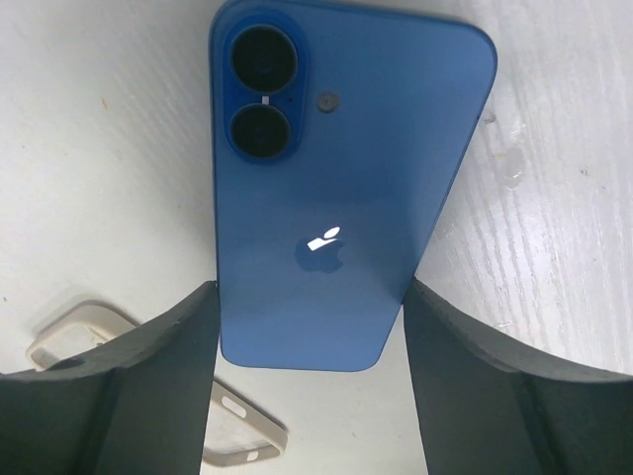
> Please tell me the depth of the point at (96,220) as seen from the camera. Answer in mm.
153
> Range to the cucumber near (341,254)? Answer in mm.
Cucumber not visible
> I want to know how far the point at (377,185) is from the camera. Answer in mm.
115
